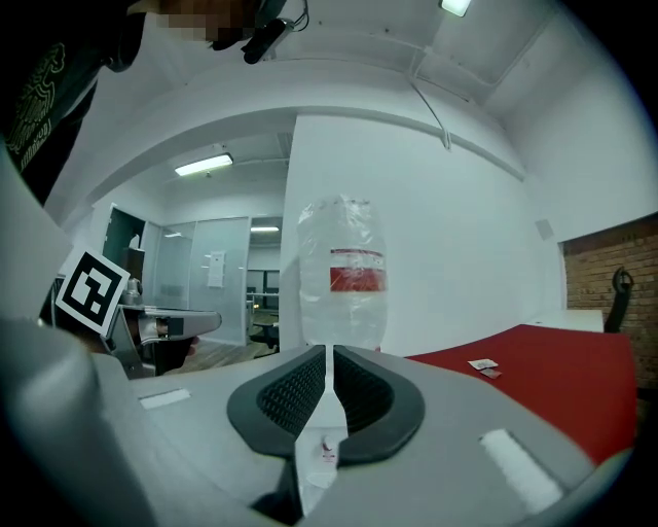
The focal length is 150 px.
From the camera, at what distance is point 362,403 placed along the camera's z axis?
6.9cm

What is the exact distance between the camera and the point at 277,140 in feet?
6.282

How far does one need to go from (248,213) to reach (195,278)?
5.336 feet

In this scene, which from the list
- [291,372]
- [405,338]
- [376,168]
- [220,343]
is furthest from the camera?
[220,343]

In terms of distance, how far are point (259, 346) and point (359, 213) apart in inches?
111.60

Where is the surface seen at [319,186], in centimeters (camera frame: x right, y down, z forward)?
(-4.5, -36.8, 68.0)

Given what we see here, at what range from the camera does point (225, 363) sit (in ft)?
5.308

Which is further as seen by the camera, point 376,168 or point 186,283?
point 186,283

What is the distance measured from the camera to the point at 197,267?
2481 mm

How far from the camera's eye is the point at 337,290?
345 mm

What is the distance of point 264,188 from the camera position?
262.5 centimetres

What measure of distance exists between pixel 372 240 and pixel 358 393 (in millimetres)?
344

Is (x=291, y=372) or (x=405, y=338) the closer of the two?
(x=291, y=372)

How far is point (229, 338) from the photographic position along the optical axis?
7.703 feet

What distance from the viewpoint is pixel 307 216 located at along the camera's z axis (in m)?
0.414

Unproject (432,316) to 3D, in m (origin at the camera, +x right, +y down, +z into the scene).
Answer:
(0.477, 0.235, 0.621)

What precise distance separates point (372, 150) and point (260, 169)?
106.79 inches

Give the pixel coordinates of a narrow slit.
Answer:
(329, 351)
